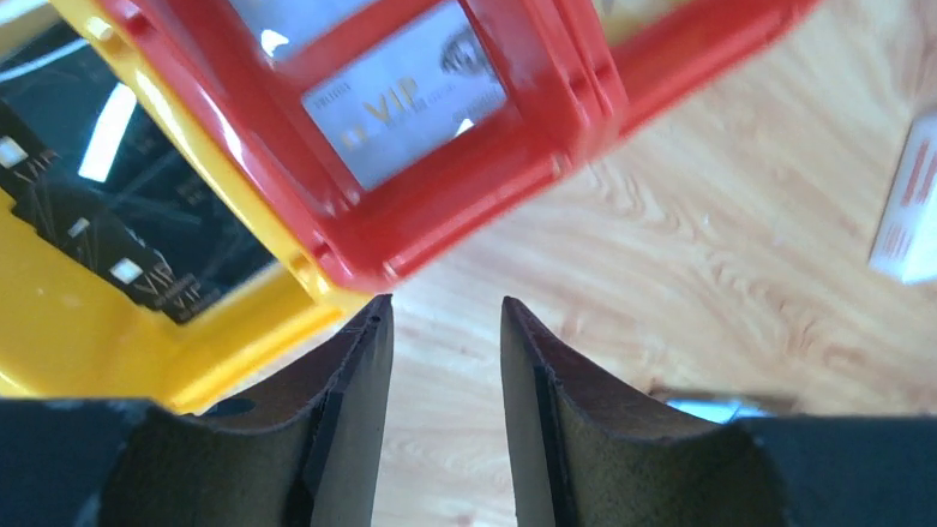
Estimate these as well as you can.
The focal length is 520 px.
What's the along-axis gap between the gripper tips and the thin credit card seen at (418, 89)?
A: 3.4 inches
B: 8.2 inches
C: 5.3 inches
C
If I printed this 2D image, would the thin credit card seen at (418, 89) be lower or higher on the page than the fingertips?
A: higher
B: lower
A
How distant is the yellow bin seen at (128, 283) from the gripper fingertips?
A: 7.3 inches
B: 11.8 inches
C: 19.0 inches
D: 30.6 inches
A
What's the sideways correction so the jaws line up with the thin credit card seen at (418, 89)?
0.6 inches left
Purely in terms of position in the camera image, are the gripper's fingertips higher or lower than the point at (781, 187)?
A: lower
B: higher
A
